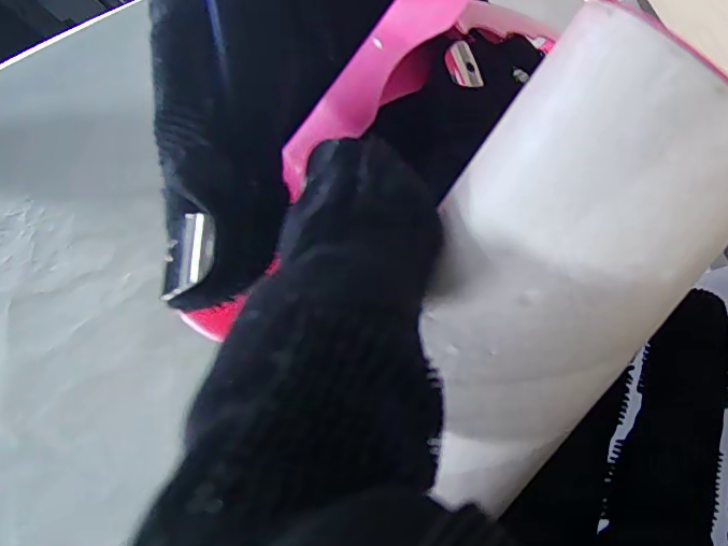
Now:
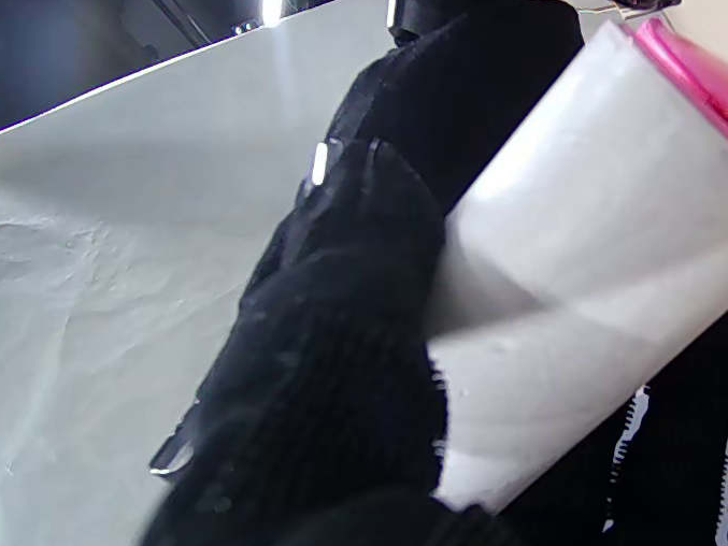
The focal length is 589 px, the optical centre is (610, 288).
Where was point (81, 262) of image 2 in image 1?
[16, 243]
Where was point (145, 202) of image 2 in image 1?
[78, 176]
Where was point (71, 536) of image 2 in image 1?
[42, 516]
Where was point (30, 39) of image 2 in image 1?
out of view
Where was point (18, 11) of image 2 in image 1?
out of view
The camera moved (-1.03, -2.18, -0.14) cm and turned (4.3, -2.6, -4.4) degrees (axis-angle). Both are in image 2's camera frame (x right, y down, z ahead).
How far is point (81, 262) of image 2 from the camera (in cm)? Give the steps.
Same point in image 1: (16, 243)
Lens distortion: too large to triangulate
Estimated depth ≈ 76.3 cm
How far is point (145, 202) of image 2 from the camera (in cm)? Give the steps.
Same point in image 1: (78, 176)
Lens distortion: too large to triangulate
Estimated depth ≈ 82.9 cm
